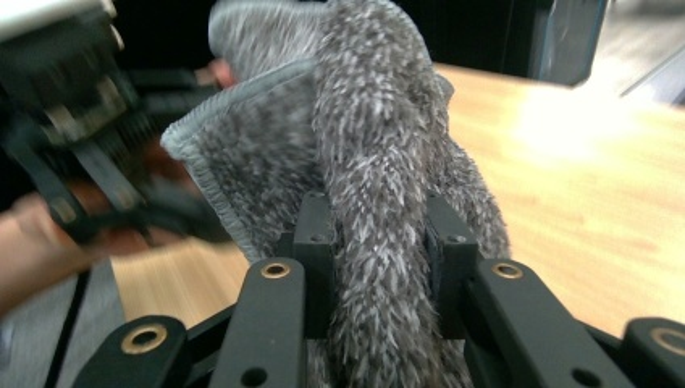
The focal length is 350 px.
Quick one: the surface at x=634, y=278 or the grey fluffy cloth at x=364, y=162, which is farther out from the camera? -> The surface at x=634, y=278
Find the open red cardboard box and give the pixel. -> No open red cardboard box in view, so I can't say.
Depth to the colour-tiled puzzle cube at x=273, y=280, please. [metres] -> This image doesn't seem to have a colour-tiled puzzle cube in it.
